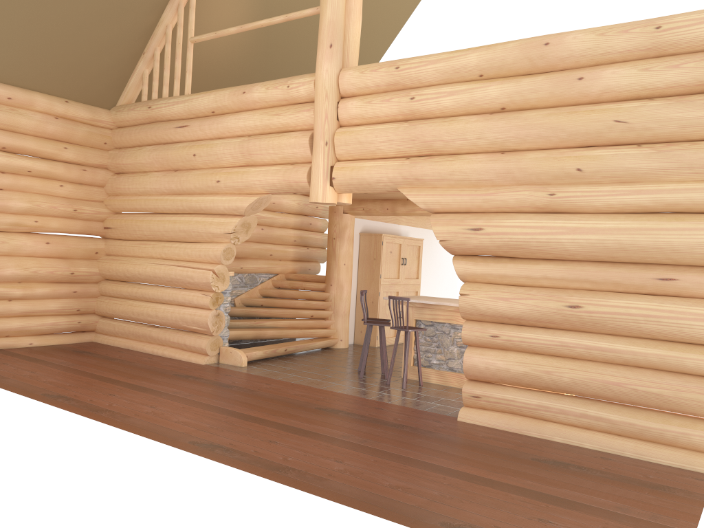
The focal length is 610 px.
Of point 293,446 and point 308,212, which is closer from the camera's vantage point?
point 293,446

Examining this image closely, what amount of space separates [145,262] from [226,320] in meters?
1.92

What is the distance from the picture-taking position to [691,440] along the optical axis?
5868 millimetres

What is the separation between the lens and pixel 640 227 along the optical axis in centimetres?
615

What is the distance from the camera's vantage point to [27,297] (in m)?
10.5

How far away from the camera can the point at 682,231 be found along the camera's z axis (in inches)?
233

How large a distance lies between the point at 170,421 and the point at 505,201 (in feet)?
14.6

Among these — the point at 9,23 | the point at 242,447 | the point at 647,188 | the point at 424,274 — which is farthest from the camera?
the point at 424,274

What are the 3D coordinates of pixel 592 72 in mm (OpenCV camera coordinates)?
(2596, -2068, 6586)

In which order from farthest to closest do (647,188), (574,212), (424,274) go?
(424,274) > (574,212) > (647,188)

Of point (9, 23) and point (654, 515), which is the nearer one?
point (654, 515)

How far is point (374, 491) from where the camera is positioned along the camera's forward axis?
15.8ft

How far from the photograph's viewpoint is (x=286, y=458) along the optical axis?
5498 mm

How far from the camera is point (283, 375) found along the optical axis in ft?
30.4

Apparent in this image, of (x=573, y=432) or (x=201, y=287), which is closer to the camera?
(x=573, y=432)

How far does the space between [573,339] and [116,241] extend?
852 cm

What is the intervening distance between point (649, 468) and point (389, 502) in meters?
2.80

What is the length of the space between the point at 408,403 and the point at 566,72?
14.5ft

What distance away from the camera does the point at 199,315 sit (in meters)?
9.89

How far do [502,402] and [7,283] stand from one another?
8.30 m

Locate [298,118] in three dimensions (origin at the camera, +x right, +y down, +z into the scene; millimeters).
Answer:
(-789, -2127, 8919)

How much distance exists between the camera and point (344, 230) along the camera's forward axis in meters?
12.5

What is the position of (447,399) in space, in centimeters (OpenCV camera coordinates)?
(130, 184, 829)
